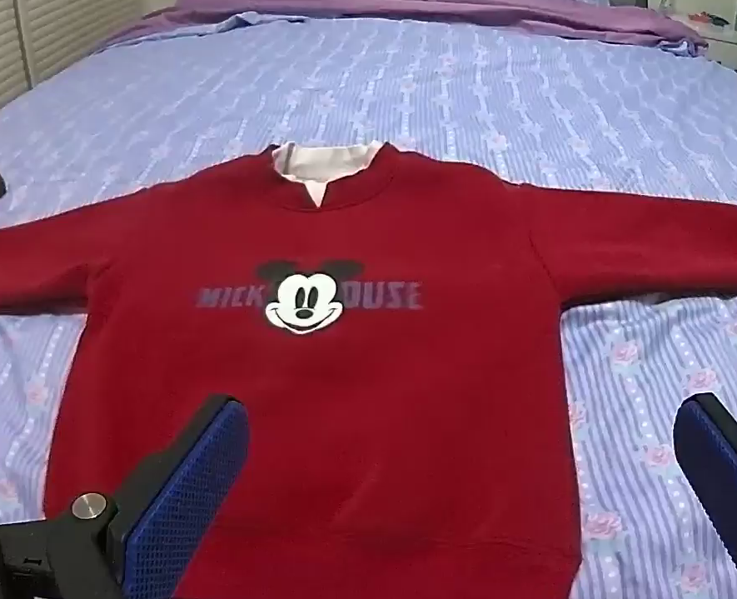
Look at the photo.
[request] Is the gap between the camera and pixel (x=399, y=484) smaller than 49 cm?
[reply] Yes
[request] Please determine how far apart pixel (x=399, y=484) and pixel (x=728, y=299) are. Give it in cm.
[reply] My estimate is 30.8 cm.
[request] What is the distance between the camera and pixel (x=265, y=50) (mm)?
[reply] Looks like 889 mm.
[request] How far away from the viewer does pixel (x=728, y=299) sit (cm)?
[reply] 35.3 cm from the camera.
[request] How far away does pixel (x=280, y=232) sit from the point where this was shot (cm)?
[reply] Its depth is about 44.1 cm.
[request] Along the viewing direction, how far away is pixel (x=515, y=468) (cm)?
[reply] 27.9 cm from the camera.
